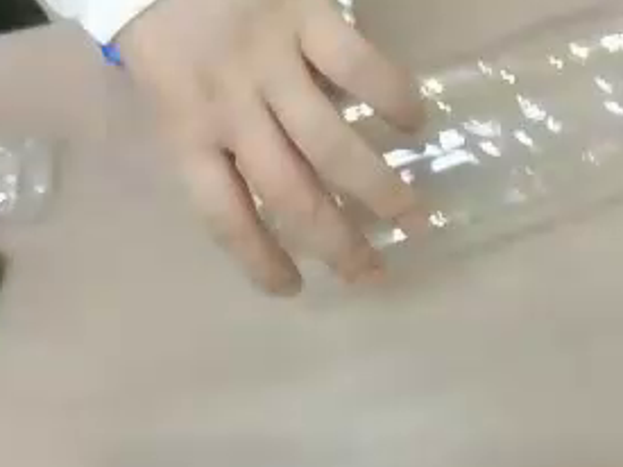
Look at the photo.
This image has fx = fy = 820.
Input: What's the range from the camera to the spot at (612, 230)?
Output: 37.2cm.
Input: How far does the camera sit from the spot at (37, 189)?
Output: 43.2cm.
Input: what depth is the spot at (454, 431) at
Output: 36.7cm.
Input: From this vantage point, how far off is the spot at (205, 153)?
Output: 31.0cm.
Input: Which is further into the scene, the spot at (239, 7) or the spot at (125, 85)?
Output: The spot at (125, 85).
Input: For this image, determine the depth of the spot at (32, 146).
Output: 44.3cm.
Input: Estimate, in the real 3D scene, the distance from the spot at (239, 7) to the spot at (125, 85).
Output: 16.7cm.
